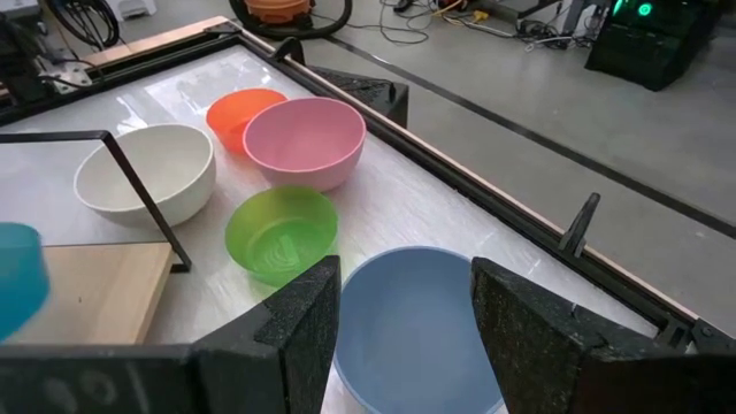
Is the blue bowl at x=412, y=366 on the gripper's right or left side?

right

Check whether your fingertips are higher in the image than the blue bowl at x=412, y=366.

yes

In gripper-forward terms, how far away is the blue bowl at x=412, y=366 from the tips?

roughly 16.1 centimeters

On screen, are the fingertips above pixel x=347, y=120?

no

